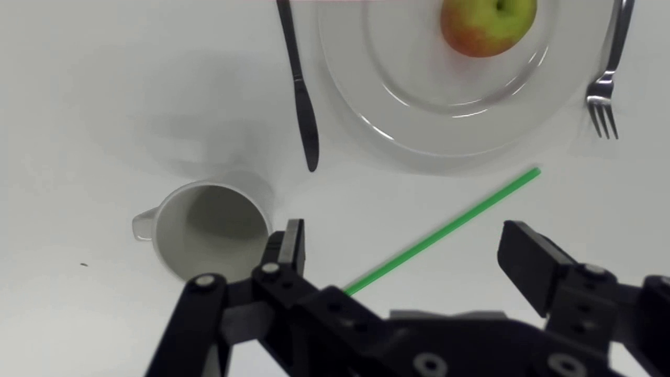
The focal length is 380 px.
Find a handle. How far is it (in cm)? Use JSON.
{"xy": [143, 220], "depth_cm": 37.5}
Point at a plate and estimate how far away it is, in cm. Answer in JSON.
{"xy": [452, 103], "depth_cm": 35.8}
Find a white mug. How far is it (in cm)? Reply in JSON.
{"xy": [208, 226], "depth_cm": 37.7}
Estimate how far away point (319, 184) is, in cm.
38.1
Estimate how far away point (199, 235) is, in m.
0.36
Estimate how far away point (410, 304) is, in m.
0.42
